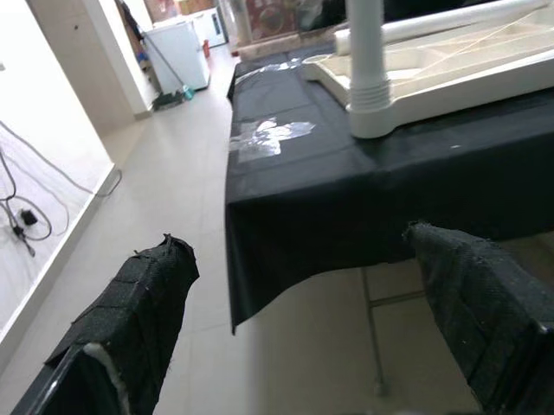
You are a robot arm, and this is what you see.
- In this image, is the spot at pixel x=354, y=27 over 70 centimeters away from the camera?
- no
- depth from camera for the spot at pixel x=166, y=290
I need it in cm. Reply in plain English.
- I'd say 8.3 centimeters.
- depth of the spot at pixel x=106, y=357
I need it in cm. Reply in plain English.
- Close to 6.1 centimeters.
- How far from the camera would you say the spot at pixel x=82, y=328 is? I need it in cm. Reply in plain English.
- 6.3 centimeters, roughly.
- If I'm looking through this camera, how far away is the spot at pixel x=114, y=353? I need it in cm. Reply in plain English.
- It's about 6.3 centimeters away.
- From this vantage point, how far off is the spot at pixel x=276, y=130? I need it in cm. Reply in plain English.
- 48.5 centimeters from the camera.
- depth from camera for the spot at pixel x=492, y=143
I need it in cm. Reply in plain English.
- That's 32.9 centimeters.
